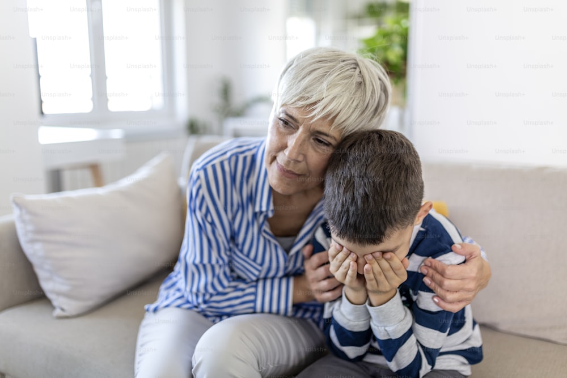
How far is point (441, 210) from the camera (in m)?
1.323
